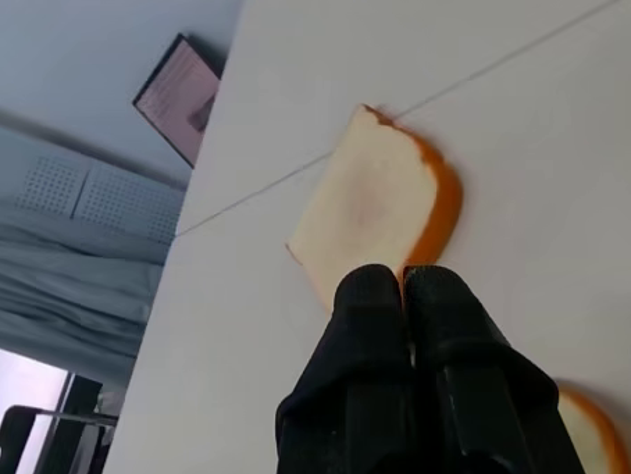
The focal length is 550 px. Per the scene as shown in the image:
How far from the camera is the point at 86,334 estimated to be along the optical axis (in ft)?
4.697

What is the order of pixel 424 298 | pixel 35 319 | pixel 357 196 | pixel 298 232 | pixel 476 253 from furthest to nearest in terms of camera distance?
pixel 35 319, pixel 298 232, pixel 357 196, pixel 476 253, pixel 424 298

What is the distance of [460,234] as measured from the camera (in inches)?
10.01

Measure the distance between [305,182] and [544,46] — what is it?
0.720ft

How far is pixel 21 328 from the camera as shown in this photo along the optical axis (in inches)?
53.48

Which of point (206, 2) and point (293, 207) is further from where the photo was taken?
point (206, 2)

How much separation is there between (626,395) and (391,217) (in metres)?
0.148

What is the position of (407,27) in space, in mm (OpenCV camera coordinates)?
(64, -145, 370)

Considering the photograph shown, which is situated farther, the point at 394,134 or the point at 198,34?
the point at 198,34

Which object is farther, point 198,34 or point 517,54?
point 198,34

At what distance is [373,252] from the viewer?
0.947ft

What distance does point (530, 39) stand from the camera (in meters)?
0.258

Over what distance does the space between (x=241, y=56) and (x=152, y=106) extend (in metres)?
0.503

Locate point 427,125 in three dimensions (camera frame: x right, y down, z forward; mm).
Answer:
(65, -64, 310)

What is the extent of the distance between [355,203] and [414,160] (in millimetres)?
53

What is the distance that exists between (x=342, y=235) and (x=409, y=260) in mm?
71

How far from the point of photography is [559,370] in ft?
0.602

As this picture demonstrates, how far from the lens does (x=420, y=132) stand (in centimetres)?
31.3

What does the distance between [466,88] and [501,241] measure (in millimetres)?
101

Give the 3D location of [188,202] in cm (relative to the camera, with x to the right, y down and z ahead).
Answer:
(-16.5, -4.5, 72.1)

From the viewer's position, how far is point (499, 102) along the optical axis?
26.2 cm

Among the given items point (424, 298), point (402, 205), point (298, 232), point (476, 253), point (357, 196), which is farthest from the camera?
point (298, 232)

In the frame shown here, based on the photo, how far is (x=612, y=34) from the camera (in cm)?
21.6
